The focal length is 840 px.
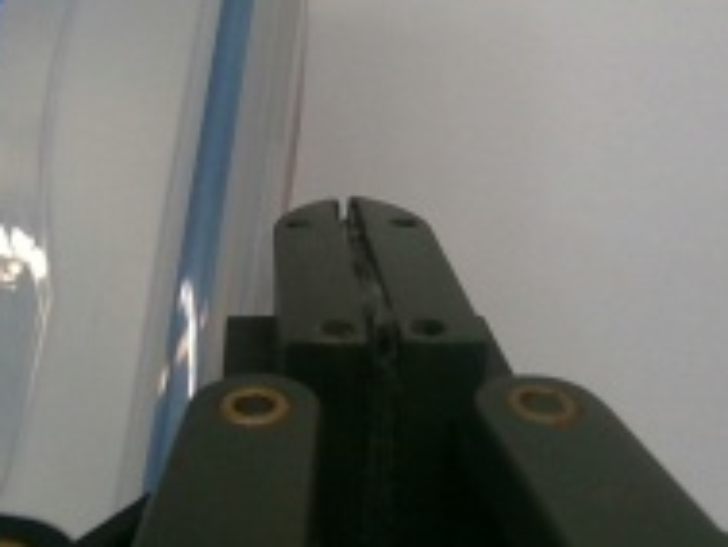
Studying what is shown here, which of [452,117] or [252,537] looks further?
[452,117]

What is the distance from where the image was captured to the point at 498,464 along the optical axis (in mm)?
69

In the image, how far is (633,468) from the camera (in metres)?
0.067

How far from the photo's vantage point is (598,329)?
168 millimetres

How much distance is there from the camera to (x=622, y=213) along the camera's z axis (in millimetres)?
178

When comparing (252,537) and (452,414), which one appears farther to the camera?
(452,414)

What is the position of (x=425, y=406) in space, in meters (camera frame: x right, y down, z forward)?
(0.006, 0.012, 0.082)

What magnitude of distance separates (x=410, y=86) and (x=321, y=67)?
21 mm

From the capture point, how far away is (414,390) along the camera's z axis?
81mm

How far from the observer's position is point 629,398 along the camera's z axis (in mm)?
163

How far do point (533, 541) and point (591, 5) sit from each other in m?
0.165

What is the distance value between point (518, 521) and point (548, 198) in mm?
123

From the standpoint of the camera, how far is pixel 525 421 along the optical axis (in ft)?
0.238

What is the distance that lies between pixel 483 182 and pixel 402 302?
100 millimetres

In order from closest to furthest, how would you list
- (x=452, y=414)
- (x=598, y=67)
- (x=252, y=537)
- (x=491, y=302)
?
(x=252, y=537), (x=452, y=414), (x=491, y=302), (x=598, y=67)

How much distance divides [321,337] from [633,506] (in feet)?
0.104

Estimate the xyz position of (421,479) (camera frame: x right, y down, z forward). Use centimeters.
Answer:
(0.5, 2.0, 8.2)

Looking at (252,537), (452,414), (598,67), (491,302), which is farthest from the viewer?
(598,67)

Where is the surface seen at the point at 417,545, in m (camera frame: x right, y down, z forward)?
(0.005, 0.026, 0.083)

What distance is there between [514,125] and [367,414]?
120 mm

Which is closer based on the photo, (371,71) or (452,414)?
(452,414)

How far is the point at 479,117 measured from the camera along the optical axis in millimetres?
188

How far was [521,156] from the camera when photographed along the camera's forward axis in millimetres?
184
